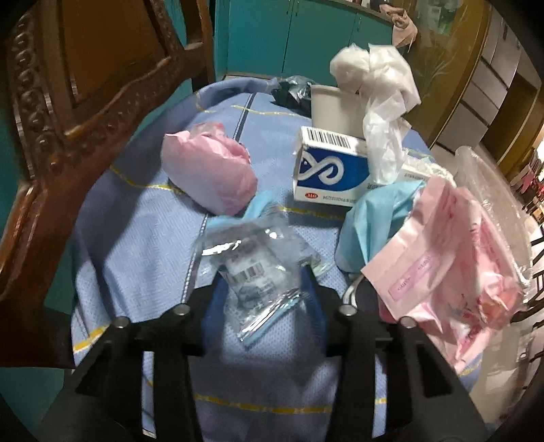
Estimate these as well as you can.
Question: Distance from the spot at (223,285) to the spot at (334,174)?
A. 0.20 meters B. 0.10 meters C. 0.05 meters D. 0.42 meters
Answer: B

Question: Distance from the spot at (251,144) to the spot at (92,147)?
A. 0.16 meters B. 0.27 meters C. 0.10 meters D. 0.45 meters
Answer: A

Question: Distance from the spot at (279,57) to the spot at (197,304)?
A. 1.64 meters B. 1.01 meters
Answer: A

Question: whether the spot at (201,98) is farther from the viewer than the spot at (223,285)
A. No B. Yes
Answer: B

